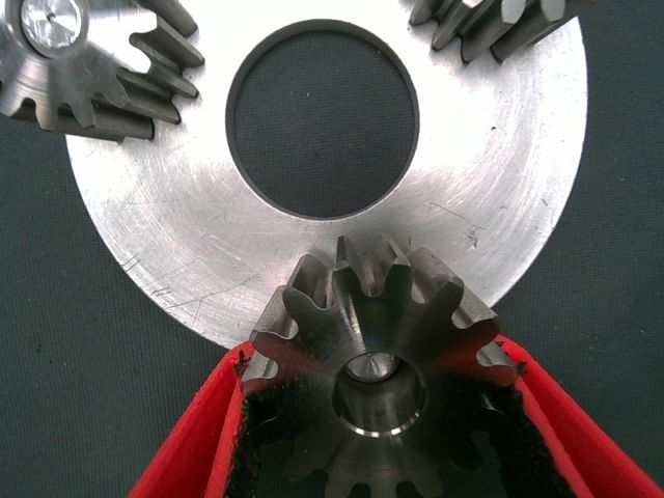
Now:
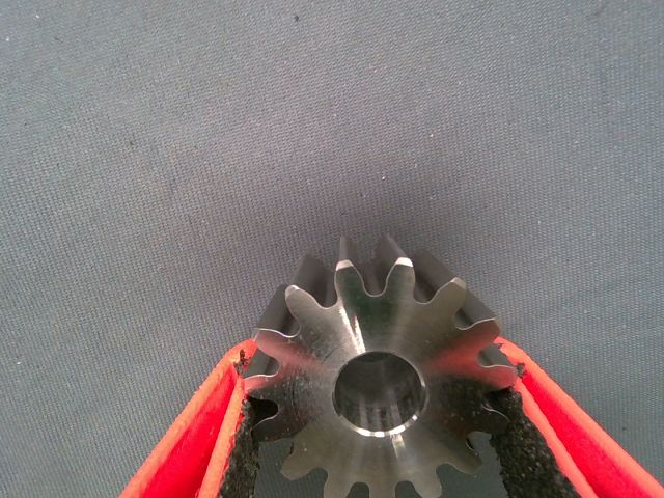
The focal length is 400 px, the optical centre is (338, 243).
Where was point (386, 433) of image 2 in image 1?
moved
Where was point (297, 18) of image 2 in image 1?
hidden
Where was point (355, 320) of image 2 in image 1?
moved
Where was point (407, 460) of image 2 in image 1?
moved
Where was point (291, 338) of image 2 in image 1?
moved
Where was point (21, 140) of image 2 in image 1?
hidden
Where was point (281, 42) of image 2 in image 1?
hidden
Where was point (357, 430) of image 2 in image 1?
moved
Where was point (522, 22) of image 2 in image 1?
hidden
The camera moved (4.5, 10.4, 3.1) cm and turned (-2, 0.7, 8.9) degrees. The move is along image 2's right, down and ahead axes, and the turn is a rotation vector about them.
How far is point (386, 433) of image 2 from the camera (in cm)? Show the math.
In image 1: it moved, so can't triangulate
Estimated depth ≈ 7.2 cm
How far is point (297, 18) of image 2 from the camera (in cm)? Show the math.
In image 1: hidden, so can't triangulate
Estimated depth ≈ 10.2 cm
